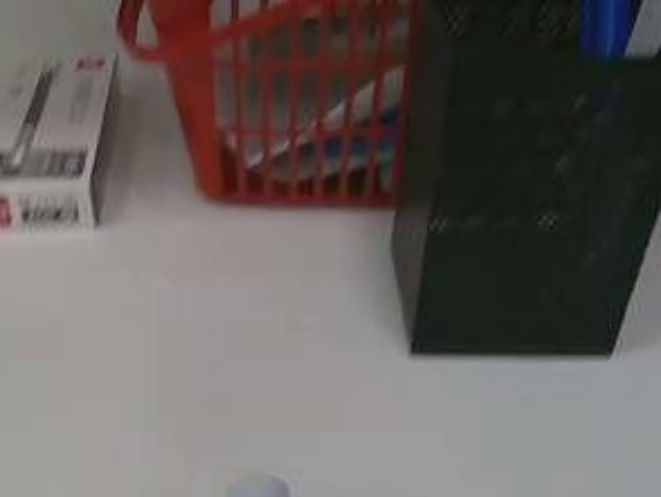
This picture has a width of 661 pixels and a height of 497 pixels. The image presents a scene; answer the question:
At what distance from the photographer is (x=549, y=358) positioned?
321 mm

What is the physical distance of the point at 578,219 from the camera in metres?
0.291

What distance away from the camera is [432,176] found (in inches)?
11.27

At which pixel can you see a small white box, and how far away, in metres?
(39, 145), 0.399 metres

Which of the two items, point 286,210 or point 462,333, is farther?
point 286,210

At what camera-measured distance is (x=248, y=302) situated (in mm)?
342

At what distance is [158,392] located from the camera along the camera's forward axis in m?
0.297

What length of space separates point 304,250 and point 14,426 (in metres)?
0.144

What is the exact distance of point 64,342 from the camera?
0.316 m

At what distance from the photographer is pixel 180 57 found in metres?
0.345

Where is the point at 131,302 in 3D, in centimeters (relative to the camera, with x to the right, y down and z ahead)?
(-7.8, 2.1, 33.9)

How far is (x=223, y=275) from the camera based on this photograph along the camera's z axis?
356 mm

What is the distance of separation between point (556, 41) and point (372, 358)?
0.417 feet

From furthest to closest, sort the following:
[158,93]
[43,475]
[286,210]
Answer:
1. [158,93]
2. [286,210]
3. [43,475]

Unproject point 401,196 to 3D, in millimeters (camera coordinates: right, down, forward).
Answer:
(26, -19, 344)

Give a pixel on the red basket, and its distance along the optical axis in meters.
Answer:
(277, 3), 0.326 meters

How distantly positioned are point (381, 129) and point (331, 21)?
2.09 inches

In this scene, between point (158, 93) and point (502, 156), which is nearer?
point (502, 156)

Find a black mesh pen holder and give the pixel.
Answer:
[542, 192]

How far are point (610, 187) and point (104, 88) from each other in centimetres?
26.6
